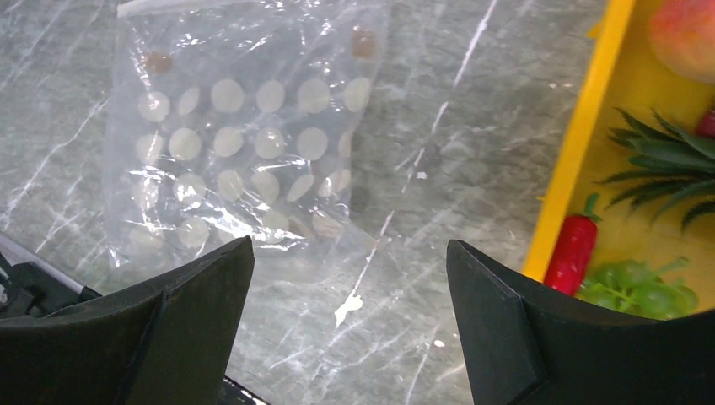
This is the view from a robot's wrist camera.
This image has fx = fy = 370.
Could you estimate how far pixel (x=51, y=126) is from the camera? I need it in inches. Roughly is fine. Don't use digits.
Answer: Fifteen inches.
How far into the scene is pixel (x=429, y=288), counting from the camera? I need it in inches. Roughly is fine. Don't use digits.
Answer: Twelve inches.
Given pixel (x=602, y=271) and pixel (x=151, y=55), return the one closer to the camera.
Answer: Pixel (x=602, y=271).
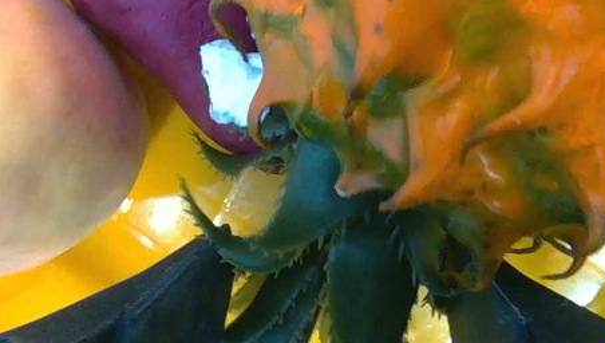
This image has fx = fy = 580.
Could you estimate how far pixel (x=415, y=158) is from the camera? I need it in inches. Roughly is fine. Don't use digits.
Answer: Three inches.
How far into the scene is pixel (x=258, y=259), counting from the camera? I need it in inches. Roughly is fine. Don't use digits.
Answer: Four inches.
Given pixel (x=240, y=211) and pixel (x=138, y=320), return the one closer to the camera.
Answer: Pixel (x=138, y=320).
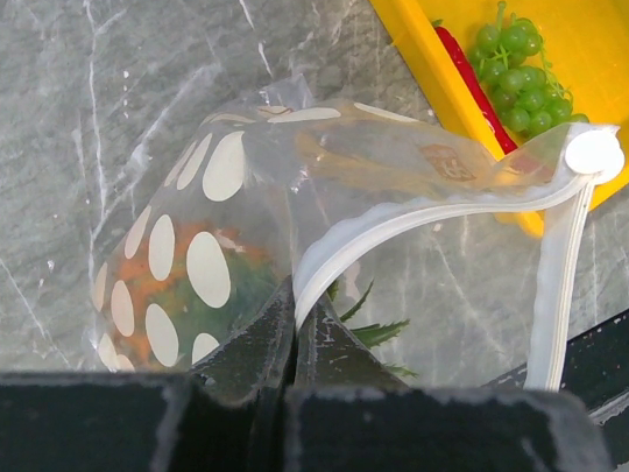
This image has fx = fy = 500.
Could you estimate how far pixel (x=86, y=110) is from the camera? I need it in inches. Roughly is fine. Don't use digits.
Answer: Fourteen inches.
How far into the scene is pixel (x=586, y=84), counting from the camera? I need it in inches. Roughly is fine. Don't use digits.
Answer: Seventeen inches.
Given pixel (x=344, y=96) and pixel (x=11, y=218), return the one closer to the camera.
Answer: Pixel (x=11, y=218).
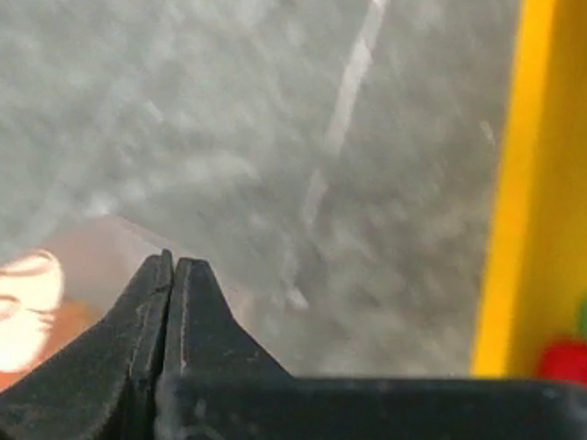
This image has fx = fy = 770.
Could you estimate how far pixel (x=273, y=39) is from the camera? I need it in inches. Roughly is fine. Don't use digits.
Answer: Sixteen inches.
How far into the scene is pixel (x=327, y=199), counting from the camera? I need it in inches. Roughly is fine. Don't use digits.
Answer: Fifteen inches.
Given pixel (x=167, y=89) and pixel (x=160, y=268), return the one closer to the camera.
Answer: Pixel (x=160, y=268).
